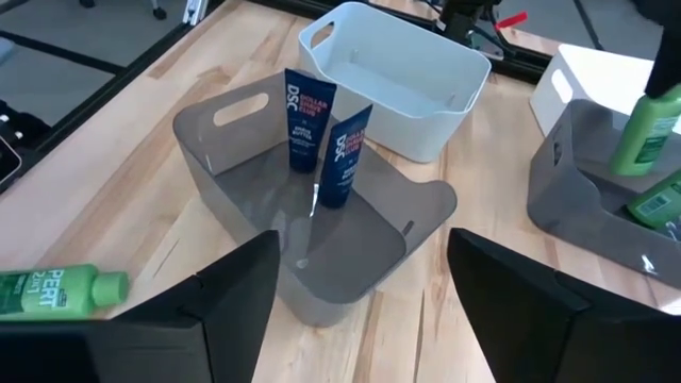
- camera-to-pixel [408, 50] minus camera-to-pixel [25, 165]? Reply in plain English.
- Pixel [408, 50] sits deeper in the scene than pixel [25, 165], by 5.6 inches.
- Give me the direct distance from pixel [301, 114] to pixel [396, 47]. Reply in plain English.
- The Euclidean distance from pixel [301, 114] to pixel [396, 47] measures 8.4 inches.
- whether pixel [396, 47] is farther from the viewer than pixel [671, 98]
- Yep.
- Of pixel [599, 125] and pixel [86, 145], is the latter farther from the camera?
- Nope.
